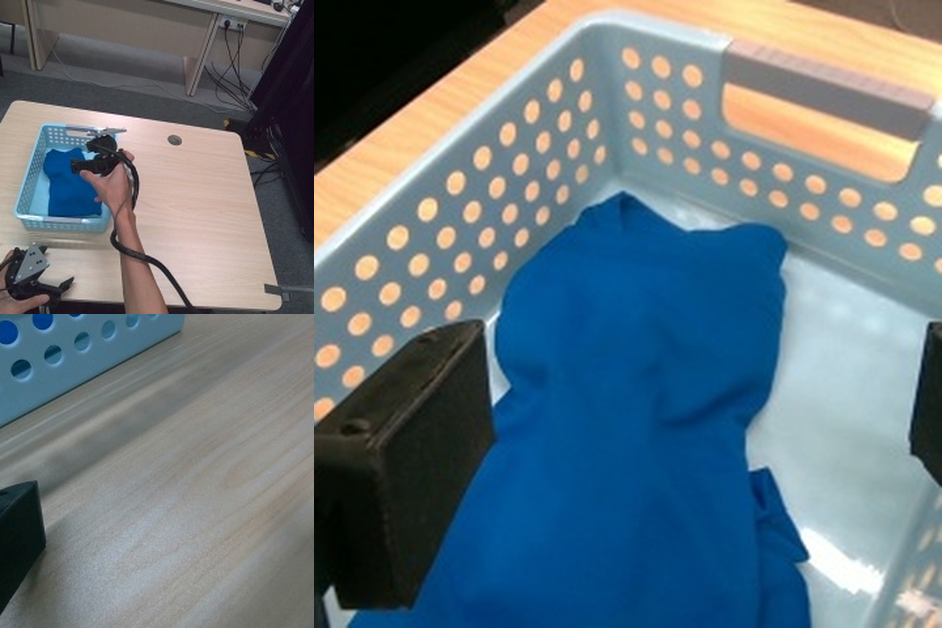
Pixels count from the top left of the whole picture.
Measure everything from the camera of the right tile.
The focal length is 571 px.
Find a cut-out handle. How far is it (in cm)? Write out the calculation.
Pixel: (827, 90)
Edges: (724, 59), (927, 120)
Size in the image = sqrt((927 - 724)**2 + (120 - 59)**2) = 212 px
Physical size ~ 7.8 cm
Depth = focal length * physical size / size in the image = 571 * 7.8 / 212 = 21.0 cm
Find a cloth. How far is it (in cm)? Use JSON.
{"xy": [629, 394], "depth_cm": 19.4}
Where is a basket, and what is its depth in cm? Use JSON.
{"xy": [490, 213], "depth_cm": 23.3}
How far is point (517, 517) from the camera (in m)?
0.188
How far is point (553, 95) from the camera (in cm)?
23.6
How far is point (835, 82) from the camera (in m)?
0.200
